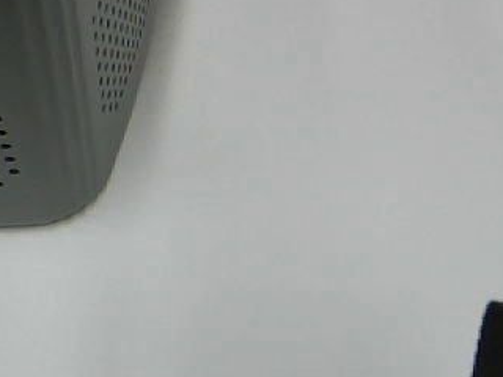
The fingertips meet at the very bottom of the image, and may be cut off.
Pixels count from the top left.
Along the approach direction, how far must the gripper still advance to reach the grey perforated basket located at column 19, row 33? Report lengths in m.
0.205 m along the approach axis.
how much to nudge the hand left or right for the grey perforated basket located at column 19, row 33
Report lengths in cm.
From here, 5.6 cm left.
